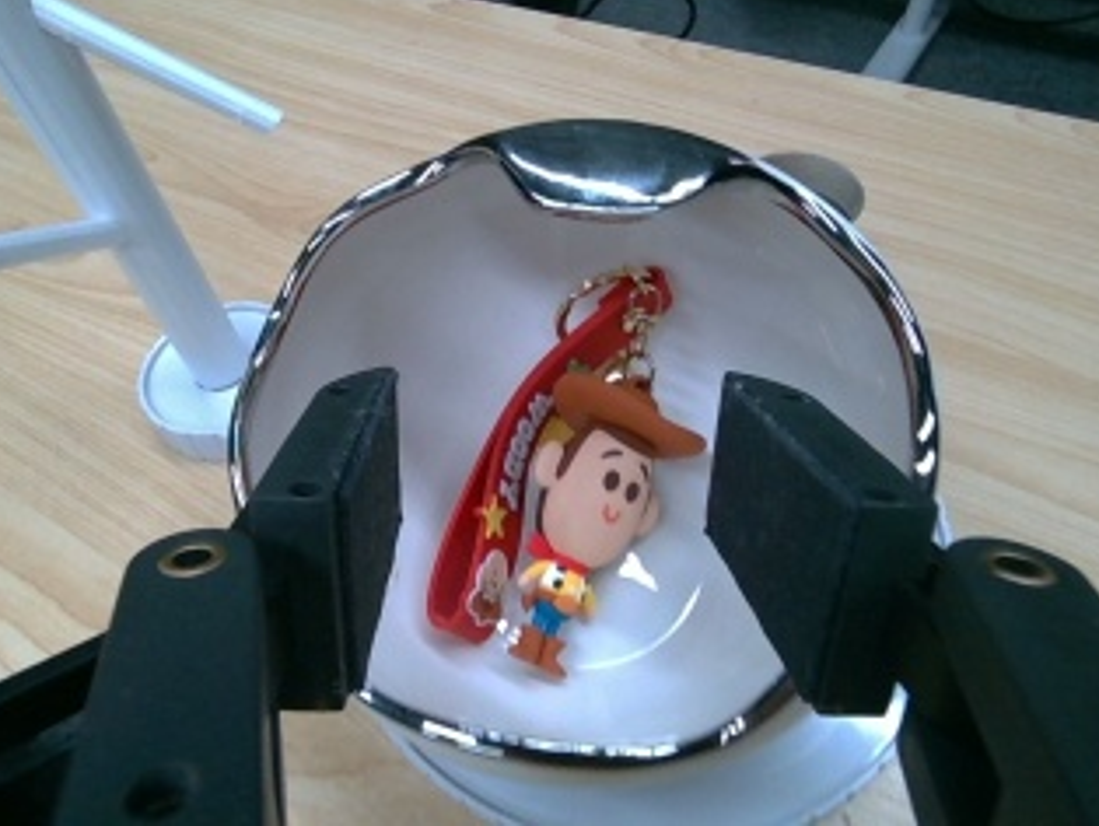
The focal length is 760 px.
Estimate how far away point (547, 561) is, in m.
0.181
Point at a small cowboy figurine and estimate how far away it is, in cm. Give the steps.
Pixel: (593, 470)
Endpoints: (522, 592), (647, 389)
Size in the image = √((647 − 522)² + (592 − 389)²) = 238 px
Actual size ≈ 5.7 cm
Depth = focal length × actual size / size in the image = 760 × 5.7 / 238 = 18.2 cm
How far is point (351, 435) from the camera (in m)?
0.086
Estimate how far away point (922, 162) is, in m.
0.299
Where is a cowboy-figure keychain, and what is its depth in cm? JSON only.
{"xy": [586, 383], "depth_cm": 18.6}
